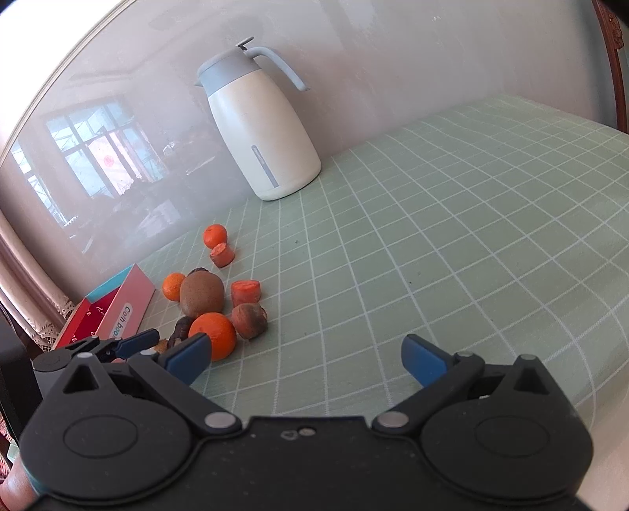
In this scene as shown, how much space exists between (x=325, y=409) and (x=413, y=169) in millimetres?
316

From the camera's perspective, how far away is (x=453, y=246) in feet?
0.73

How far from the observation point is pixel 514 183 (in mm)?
236

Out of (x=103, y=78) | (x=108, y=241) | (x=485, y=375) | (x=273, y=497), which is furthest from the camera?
(x=108, y=241)

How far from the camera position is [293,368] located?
8.05 inches

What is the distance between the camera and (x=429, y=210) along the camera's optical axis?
0.899 feet

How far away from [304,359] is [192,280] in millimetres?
159

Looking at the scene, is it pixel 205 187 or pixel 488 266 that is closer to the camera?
pixel 488 266

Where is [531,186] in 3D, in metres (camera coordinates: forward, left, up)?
(0.221, -0.222, 0.081)

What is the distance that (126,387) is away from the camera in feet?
0.24

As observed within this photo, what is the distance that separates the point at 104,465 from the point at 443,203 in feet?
1.02

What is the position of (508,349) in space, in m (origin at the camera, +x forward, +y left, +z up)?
(0.134, -0.114, -0.047)

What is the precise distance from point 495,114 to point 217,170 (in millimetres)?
549

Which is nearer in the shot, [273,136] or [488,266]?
[488,266]

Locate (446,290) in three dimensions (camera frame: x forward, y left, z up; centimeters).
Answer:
(19.3, -9.9, -1.7)

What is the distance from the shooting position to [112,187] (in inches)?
22.14

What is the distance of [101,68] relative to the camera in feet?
1.31

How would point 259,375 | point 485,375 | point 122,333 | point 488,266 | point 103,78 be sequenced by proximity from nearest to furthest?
point 485,375 < point 488,266 < point 259,375 < point 122,333 < point 103,78

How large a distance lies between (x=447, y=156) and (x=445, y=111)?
0.24 m

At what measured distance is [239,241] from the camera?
429 mm

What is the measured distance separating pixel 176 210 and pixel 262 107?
0.33 metres

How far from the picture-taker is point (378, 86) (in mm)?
476

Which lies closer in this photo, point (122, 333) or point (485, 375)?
point (485, 375)
